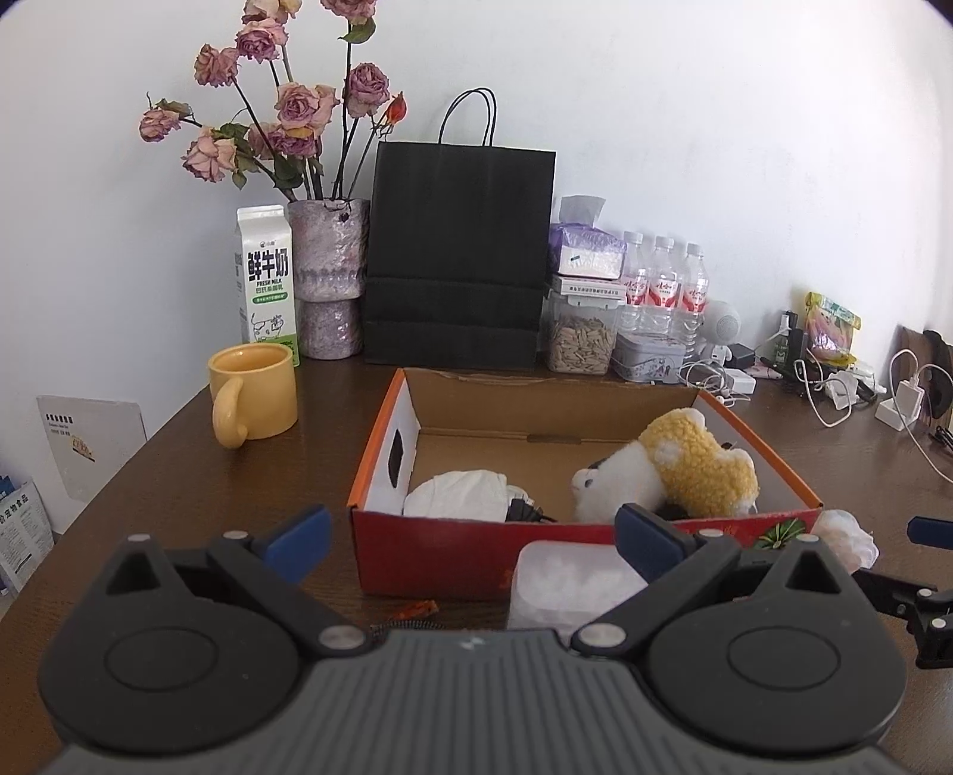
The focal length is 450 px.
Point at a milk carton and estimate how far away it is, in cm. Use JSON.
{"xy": [265, 279], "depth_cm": 54.2}
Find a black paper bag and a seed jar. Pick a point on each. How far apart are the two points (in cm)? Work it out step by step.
Black paper bag: at (458, 262), depth: about 60.6 cm
Seed jar: at (581, 333), depth: about 64.4 cm
Gap in the image plane: about 20.3 cm
Depth gap = 64.4 - 60.6 = 3.8 cm
Distance = sqrt(gap in the image plane^2 + depth gap^2) = sqrt(20.3^2 + 3.8^2) = 20.7 cm
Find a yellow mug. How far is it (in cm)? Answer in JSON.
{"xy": [254, 393], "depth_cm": 39.9}
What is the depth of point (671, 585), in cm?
7.2
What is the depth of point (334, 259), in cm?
58.5
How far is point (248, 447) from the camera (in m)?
0.408
